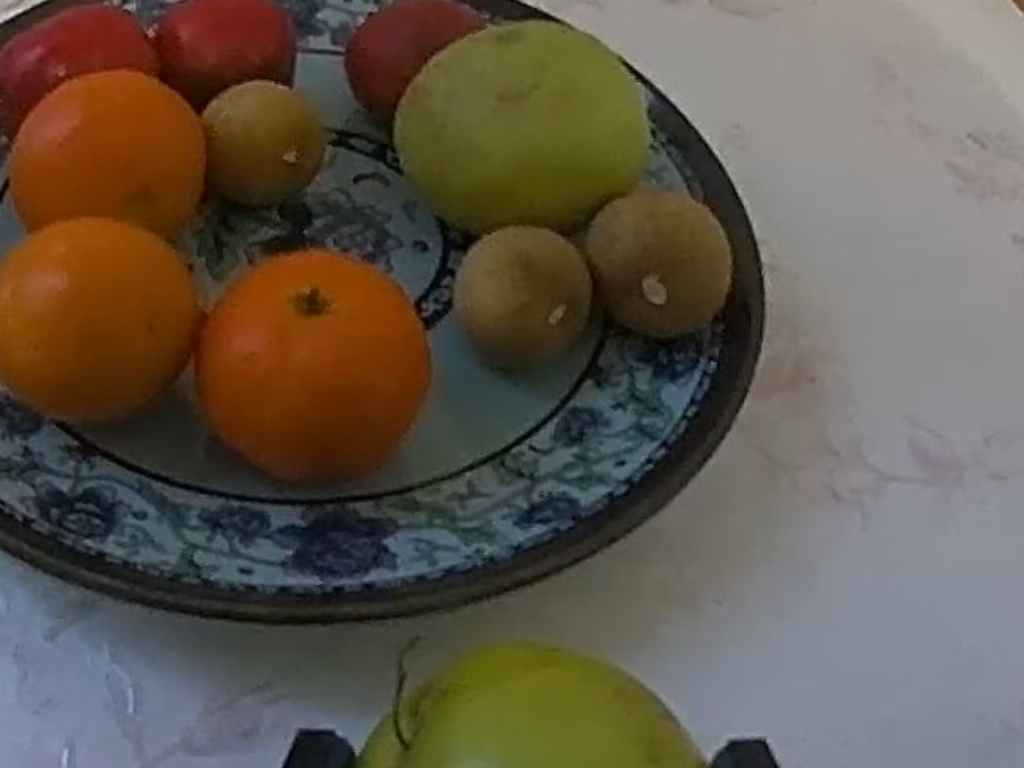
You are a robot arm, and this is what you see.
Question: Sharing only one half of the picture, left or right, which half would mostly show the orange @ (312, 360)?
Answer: left

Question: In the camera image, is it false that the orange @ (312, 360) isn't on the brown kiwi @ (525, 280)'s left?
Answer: yes

